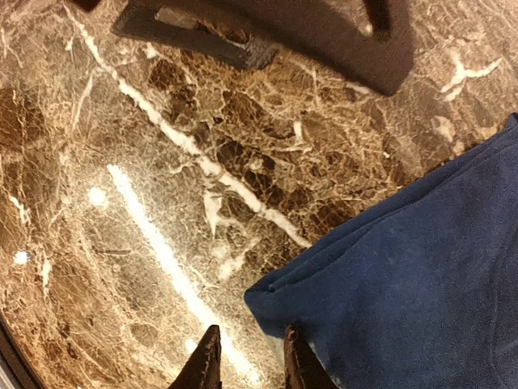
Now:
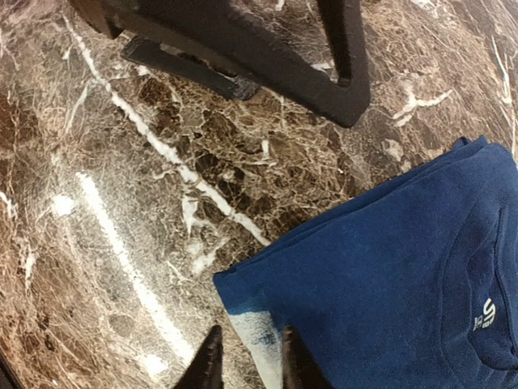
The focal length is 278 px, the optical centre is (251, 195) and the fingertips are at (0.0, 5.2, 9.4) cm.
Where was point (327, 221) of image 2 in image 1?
[371, 222]
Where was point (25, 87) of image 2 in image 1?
[29, 85]
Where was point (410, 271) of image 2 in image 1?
[464, 276]
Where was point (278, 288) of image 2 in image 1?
[316, 305]
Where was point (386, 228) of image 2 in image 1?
[439, 228]
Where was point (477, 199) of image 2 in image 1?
out of view
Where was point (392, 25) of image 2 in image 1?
out of view
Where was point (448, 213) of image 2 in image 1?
[509, 205]
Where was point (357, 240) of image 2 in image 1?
[406, 244]
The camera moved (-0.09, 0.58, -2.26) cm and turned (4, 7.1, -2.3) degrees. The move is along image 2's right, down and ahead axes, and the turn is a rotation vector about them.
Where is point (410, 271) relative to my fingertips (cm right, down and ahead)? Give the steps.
Same point in image 1: (464, 276)
Lens distortion: too large to triangulate
Depth ≈ 12.9 cm
Right of the camera ≈ 8.6 cm
Down from the camera ≈ 4.1 cm
From the fingertips = (right, down, depth) − fingertips = (8.6, 4.1, 12.9) − (0.0, 5.2, 9.4) = (8.6, -1.1, 3.5) cm
Would closing now pinch that exact spot? no
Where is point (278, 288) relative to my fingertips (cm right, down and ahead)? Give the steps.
Same point in image 1: (316, 305)
Lens distortion: small
With the camera's turn undone = (316, 305) rotated by (-4, -7.1, 2.3) degrees = (277, 328)
Shift in y = 328 − 288 = 40 px
Pixels from centre = 328 − 195 = 133 px
Depth = (focal length × move down − pixels from centre × move ahead) ÷ shift = (278 × 0.58 − 133 × (-2.26)) ÷ 40 = (161.24 − (-300.58)) ÷ 40 = 461.82 ÷ 40 = 11.5 cm
Right of the camera ≈ 1.2 cm
Down from the camera ≈ 4.1 cm
From the fingertips = (right, down, depth) − fingertips = (1.2, 4.1, 11.5) − (0.0, 5.2, 9.4) = (1.2, -1.1, 2.1) cm
Would closing now pinch that exact spot? no
